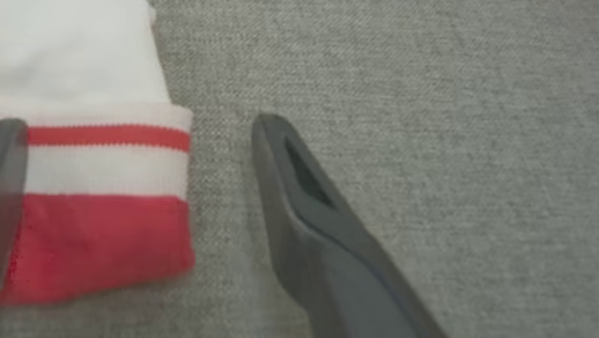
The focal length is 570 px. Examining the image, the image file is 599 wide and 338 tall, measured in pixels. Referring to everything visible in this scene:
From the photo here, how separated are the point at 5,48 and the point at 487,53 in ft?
0.375

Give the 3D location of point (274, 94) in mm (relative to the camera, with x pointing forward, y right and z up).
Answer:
(127, -5, 17)

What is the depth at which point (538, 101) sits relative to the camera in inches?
5.83

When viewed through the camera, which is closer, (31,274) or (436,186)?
(31,274)

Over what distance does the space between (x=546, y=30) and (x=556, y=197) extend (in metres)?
0.051

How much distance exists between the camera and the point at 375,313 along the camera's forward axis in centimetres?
7.7

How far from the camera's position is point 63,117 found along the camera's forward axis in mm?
101

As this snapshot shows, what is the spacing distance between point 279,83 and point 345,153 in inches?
0.83

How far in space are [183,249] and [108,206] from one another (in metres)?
0.016

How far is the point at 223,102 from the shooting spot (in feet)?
0.400

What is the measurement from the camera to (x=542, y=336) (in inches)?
4.66

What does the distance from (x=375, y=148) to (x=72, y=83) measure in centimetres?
6.5

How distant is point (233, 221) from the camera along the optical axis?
109 millimetres

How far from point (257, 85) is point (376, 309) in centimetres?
6.4

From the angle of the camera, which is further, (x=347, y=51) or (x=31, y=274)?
(x=347, y=51)

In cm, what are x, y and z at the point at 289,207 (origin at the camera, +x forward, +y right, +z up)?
(9.2, -0.2, -0.6)

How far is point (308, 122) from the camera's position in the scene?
0.413 feet

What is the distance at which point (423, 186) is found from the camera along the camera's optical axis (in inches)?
4.97

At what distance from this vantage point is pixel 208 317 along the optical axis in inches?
3.92

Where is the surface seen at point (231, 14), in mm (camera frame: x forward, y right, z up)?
(135, -16, 37)
